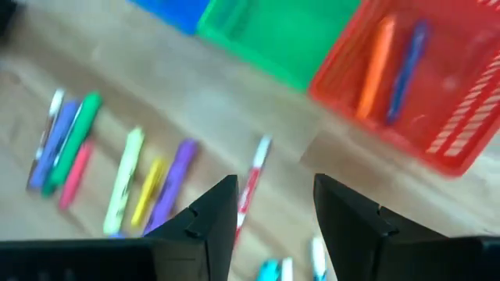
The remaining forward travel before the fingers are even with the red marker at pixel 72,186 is 18 cm.
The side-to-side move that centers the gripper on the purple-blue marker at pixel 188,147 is 8 cm to the left.
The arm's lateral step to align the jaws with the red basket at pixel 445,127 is 14 cm to the right.
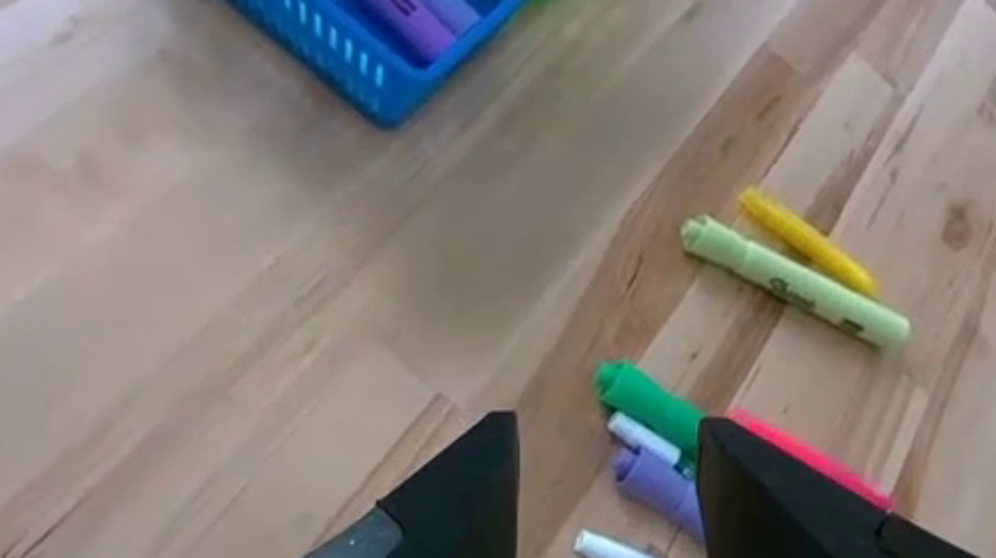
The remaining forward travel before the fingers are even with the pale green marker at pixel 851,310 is 23 cm.
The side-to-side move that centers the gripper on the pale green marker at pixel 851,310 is 13 cm to the right.
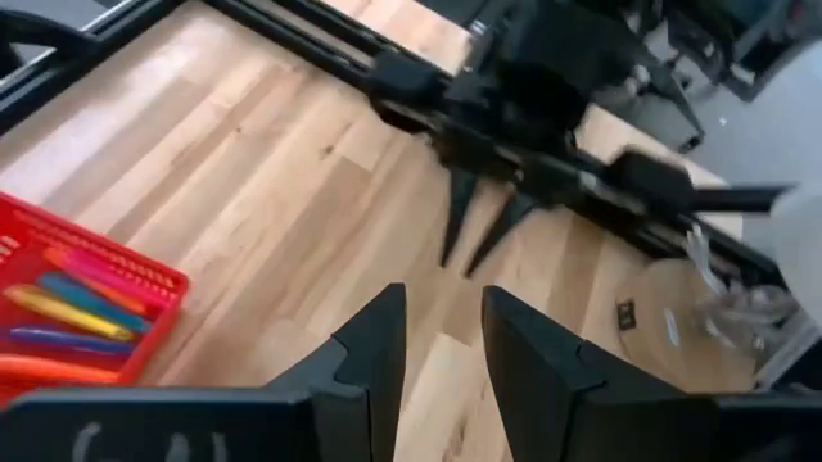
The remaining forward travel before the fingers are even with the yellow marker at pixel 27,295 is 17 cm.
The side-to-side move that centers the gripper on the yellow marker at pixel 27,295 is 29 cm to the left.
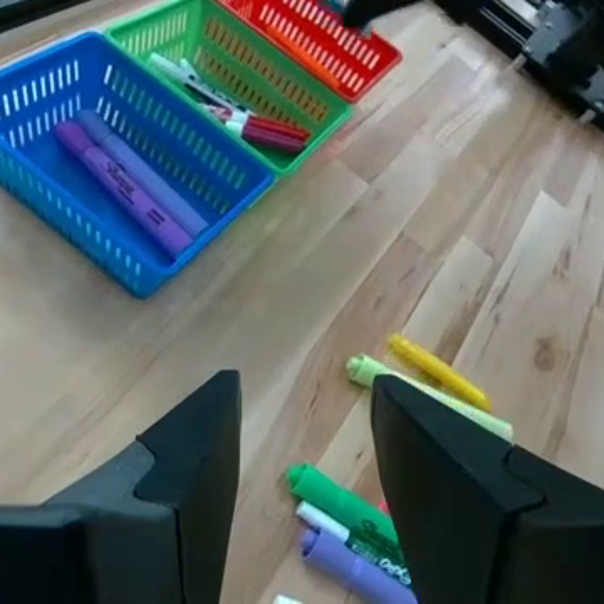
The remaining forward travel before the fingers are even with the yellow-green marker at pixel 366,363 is 22 cm.
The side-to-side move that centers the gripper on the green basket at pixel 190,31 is 7 cm to the left.
